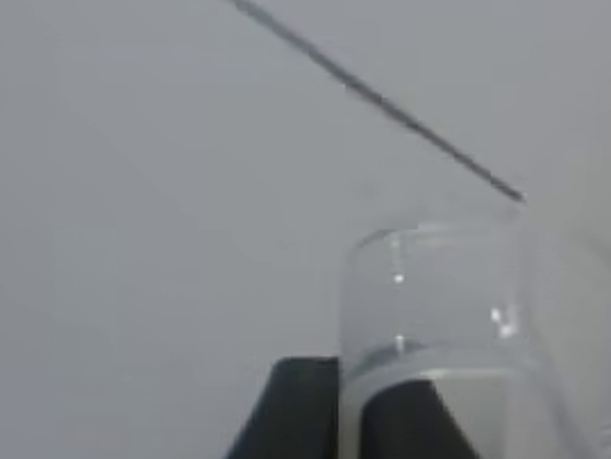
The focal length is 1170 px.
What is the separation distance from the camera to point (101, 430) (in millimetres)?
566

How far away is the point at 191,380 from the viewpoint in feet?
1.819

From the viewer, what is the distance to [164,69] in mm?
474

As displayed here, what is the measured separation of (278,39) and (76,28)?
7.9 cm

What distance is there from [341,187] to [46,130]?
0.126m

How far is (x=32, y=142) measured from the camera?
0.490 meters

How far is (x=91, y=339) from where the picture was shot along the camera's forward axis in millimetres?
543

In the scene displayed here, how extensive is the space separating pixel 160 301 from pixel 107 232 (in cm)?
4.2

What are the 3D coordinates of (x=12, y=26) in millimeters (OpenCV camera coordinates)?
(-115, -80, 464)

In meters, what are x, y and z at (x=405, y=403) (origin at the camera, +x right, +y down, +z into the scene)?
(0.009, 0.016, 0.106)

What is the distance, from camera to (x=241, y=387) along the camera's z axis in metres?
0.557

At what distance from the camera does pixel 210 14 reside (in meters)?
0.462

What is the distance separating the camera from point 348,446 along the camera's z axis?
10.8 centimetres

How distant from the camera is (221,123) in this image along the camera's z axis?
48.7 cm

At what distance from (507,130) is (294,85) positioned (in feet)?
0.309

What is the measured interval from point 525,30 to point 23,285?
9.63 inches

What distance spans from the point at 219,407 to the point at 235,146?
138mm

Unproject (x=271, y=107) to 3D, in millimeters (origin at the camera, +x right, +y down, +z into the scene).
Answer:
(-14, -50, 484)
